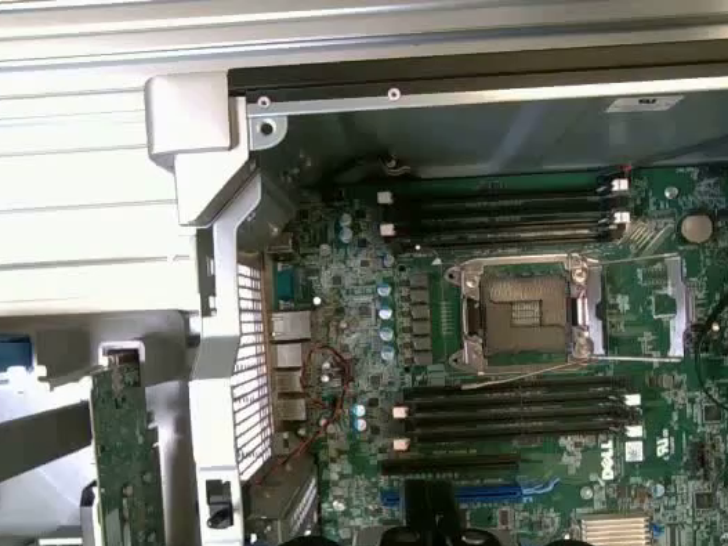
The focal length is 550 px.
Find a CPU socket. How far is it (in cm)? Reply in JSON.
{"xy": [528, 304], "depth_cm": 35.2}
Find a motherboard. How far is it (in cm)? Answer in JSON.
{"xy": [485, 335], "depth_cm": 35.3}
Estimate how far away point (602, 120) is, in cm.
25.7
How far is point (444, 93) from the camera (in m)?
0.203
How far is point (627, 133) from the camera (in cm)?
27.9
